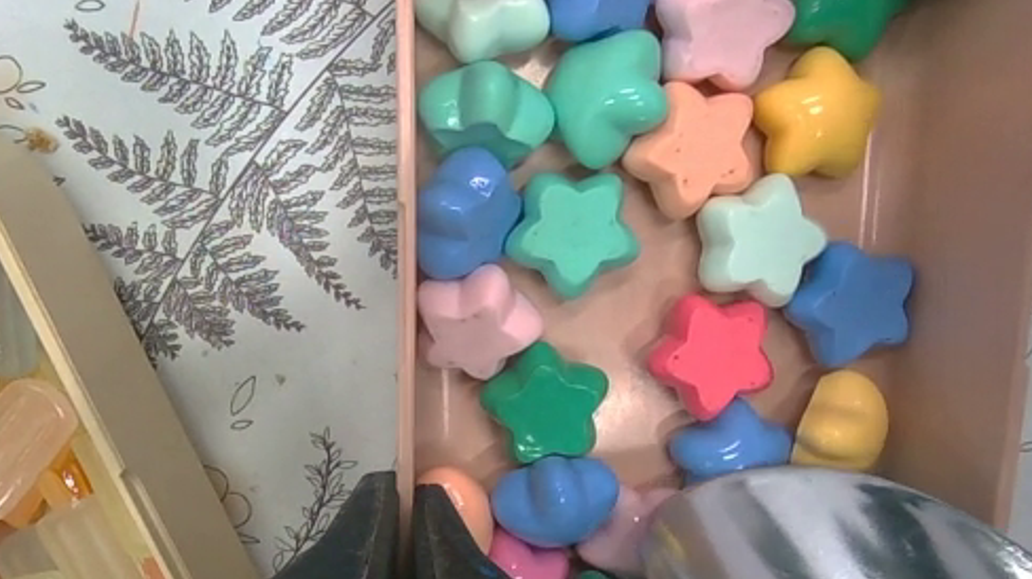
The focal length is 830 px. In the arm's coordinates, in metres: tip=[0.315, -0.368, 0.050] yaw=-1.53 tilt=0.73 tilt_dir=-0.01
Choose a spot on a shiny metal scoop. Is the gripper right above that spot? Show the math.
Shiny metal scoop: at (783, 556)
Where the gripper would land: (405, 500)
Gap right in the picture ≈ 0.055 m
Gap up in the picture ≈ -0.001 m
Picture right, in the arm's axes = (cos(yaw), sin(yaw)) = (cos(-1.53), sin(-1.53)) = (0.041, -0.999)
Picture up, in the arm's axes = (-sin(yaw), cos(yaw)) = (0.999, 0.041)
Move = gap right * picture right + gap up * picture up = 0.055 * (0.041, -0.999) + (-0.001) * (0.999, 0.041) = (0.001, -0.055) m
New position = tip + move = (0.315, -0.368) + (0.001, -0.055) = (0.316, -0.423) m
Distance to move = sqrt(0.001^2 + (-0.055)^2) = 0.055 m
Lined up (within 0.02 m)? 0.055 >= 0.02, so no
